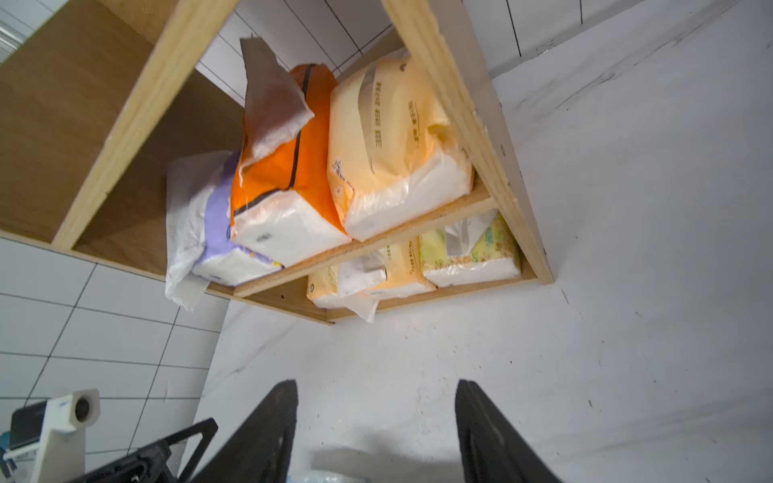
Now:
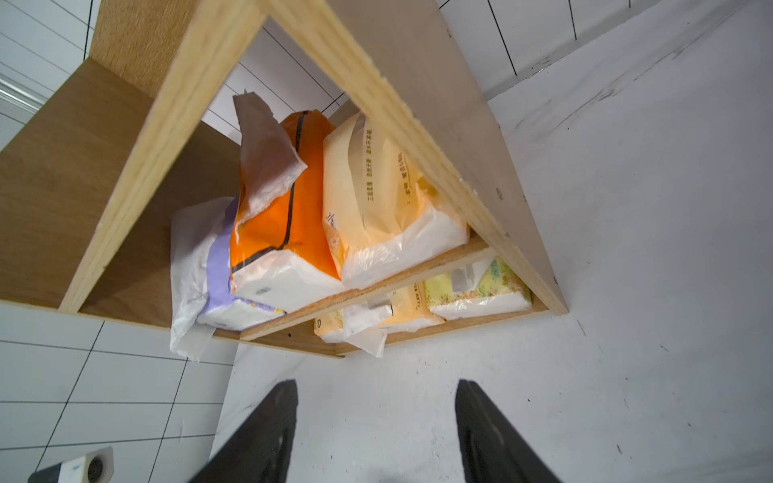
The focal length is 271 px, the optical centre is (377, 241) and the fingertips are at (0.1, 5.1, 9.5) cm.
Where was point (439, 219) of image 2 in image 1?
[447, 164]
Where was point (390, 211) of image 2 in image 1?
[398, 155]
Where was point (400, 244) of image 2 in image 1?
[407, 186]
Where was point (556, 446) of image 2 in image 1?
[533, 402]
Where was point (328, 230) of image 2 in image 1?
[332, 180]
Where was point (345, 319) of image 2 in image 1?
[339, 282]
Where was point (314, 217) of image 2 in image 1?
[319, 166]
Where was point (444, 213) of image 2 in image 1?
[451, 158]
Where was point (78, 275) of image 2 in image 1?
[77, 203]
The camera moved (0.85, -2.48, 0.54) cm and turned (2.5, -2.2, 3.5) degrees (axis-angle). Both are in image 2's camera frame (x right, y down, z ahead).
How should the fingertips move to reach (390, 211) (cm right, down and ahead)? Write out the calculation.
In image 1: (398, 155)
Lens distortion: small, but non-square pixels can throw off triangulation
Depth ≈ 16.1 cm
Right of the camera = (x - centre x) * depth / focal length = (390 - 377) * 16.1 / 271 = 0.8 cm
Down from the camera = (y - centre y) * depth / focal length = (211 - 241) * 16.1 / 271 = -1.8 cm
Offset = (right, down, depth) - fingertips = (0.8, -1.8, 16.1) - (0.1, 5.1, 9.5) = (0.7, -6.9, 6.6) cm
Is that point where the fingertips would close? no
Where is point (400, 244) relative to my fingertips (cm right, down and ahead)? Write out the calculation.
In image 1: (407, 186)
Lens distortion: small, but non-square pixels can throw off triangulation
Depth ≈ 15.5 cm
Right of the camera = (x - centre x) * depth / focal length = (400 - 377) * 15.5 / 271 = 1.3 cm
Down from the camera = (y - centre y) * depth / focal length = (244 - 241) * 15.5 / 271 = 0.2 cm
Offset = (right, down, depth) - fingertips = (1.3, 0.2, 15.5) - (0.1, 5.1, 9.5) = (1.2, -4.9, 6.0) cm
Is that point where the fingertips would close? no
